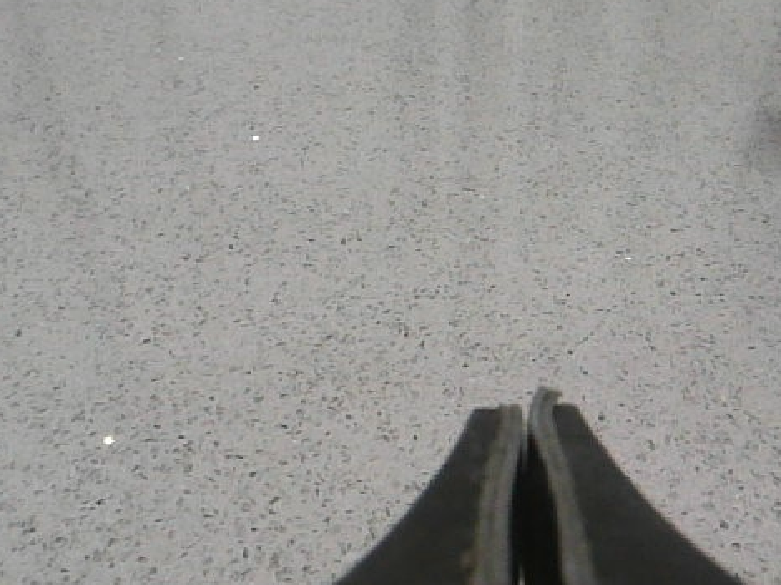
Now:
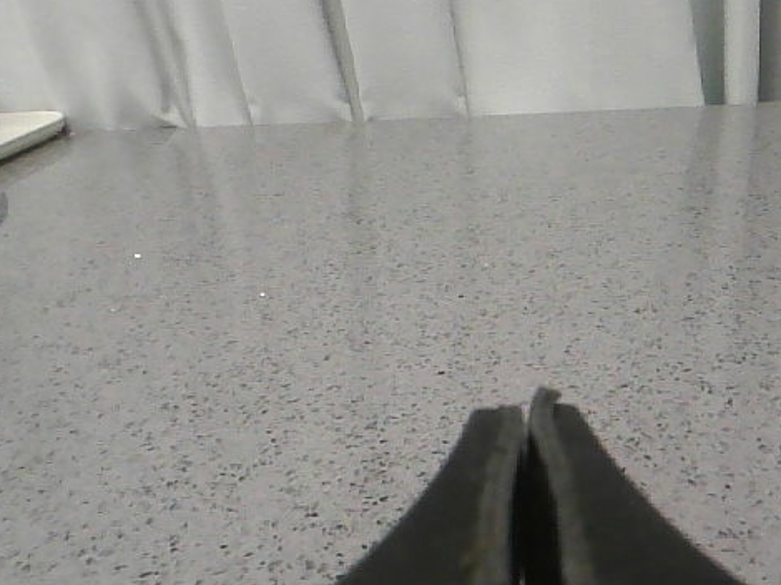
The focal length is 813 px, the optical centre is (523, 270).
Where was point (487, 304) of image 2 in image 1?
[190, 244]
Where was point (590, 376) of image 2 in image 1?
[297, 329]
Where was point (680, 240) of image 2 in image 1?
[385, 142]
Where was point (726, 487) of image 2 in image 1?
[414, 440]
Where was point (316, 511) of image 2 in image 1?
[33, 526]
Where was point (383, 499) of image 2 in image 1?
[99, 503]
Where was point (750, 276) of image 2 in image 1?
[448, 189]
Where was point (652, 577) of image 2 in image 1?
on the gripper
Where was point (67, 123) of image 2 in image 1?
out of view
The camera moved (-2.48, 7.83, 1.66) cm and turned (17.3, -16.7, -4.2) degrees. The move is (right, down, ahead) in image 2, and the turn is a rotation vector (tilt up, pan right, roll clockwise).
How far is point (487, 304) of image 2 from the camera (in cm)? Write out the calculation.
In image 1: (190, 244)
Lens distortion: small
With the camera's turn undone = (190, 244) rotated by (-17.3, 16.7, 4.2) degrees = (433, 474)
Disparity in y = 474 − 304 = 170 px
Pixels from centre = 474 − 270 = 204 px
Depth = (focal length × move down − pixels from centre × move ahead) / disparity = (813 × 7.83 − 204 × 1.66) / 170 = (6365.79 − 338.64) / 170 = 6027.15 / 170 = 35.5 cm
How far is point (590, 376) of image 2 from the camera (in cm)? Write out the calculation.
In image 1: (297, 329)
Lens distortion: small
With the camera's turn undone = (297, 329) rotated by (-17.3, 16.7, 4.2) degrees = (521, 574)
Disparity in y = 574 − 376 = 198 px
Pixels from centre = 574 − 270 = 304 px
Depth = (focal length × move down − pixels from centre × move ahead) / disparity = (813 × 7.83 − 304 × 1.66) / 198 = (6365.79 − 504.64) / 198 = 5861.15 / 198 = 29.6 cm
